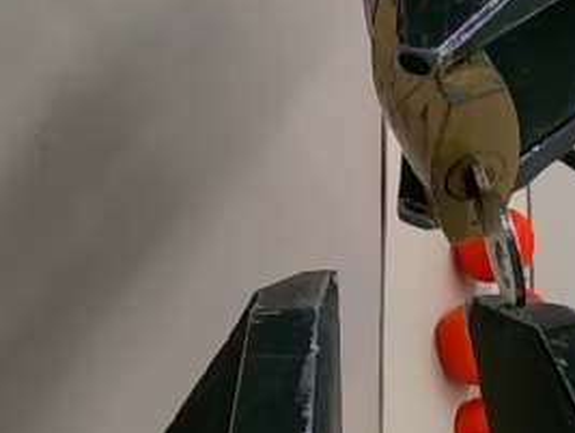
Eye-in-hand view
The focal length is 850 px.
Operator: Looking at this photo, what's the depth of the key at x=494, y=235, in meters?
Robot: It's 0.101 m away.
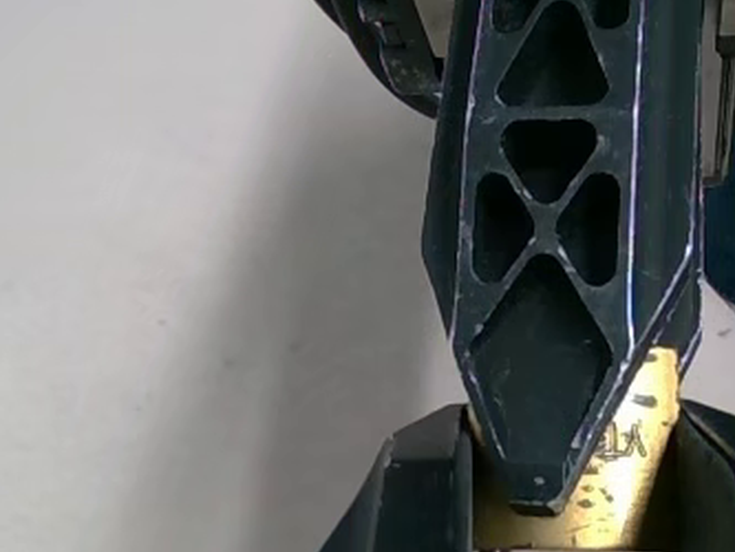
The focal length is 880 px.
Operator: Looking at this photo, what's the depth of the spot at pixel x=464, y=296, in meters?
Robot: It's 0.084 m away.
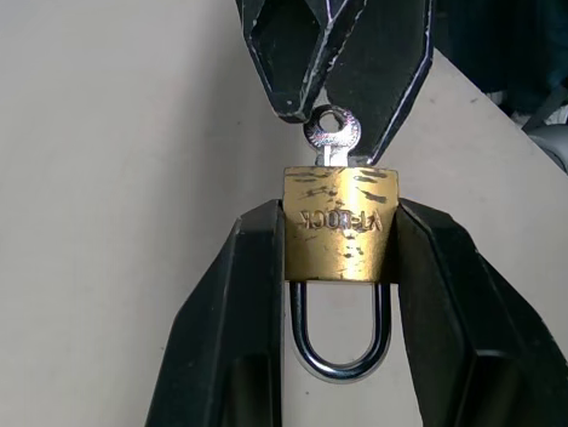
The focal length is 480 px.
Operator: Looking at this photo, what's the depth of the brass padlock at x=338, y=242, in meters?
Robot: It's 0.088 m away.
